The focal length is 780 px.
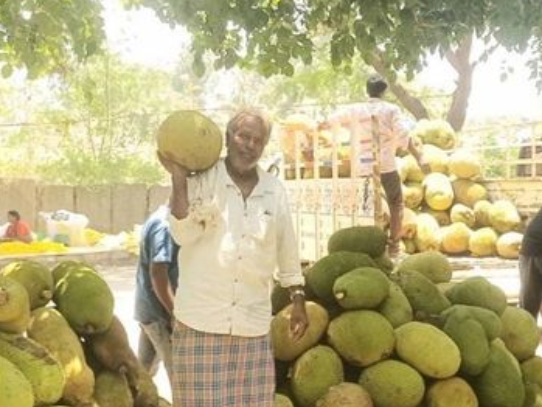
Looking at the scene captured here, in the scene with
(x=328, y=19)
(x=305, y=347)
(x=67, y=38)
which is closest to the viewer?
(x=305, y=347)

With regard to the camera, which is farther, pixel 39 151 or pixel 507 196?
pixel 39 151

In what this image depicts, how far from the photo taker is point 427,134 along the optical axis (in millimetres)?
13895

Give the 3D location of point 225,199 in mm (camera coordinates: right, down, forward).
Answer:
(-206, -18, 3673)

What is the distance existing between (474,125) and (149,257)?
45484mm

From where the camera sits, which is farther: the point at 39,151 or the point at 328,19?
the point at 39,151

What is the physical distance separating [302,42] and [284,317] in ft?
6.25

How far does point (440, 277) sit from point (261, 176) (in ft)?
5.85

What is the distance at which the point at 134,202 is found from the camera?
65.7 feet

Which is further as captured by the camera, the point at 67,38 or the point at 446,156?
the point at 446,156

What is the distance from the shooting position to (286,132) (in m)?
10.0

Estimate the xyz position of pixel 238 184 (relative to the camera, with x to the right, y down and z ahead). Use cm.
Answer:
(-15, -9, 373)

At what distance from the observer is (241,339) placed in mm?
3723

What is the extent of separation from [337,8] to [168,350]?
7.77 ft

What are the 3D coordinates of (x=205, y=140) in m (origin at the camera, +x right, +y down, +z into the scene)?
(-0.29, -0.28, 3.53)

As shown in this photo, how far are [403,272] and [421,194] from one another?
8.27m

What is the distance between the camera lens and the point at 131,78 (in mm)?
28374

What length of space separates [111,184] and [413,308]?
1639cm

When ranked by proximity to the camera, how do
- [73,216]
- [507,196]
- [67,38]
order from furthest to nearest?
[73,216] > [507,196] > [67,38]

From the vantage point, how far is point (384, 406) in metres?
3.94

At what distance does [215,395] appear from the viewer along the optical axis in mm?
3665

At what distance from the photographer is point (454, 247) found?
12.4 metres

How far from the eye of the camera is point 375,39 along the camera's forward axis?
490cm
